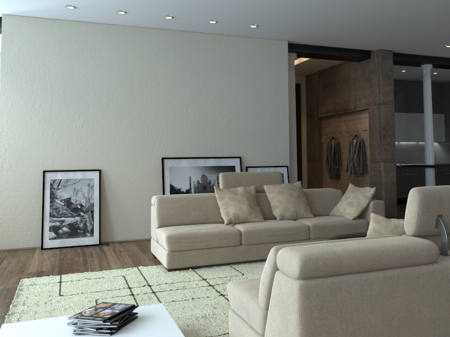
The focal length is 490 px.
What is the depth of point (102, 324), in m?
2.719
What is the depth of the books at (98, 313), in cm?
272.5
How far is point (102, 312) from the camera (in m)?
2.722
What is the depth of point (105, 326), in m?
2.712
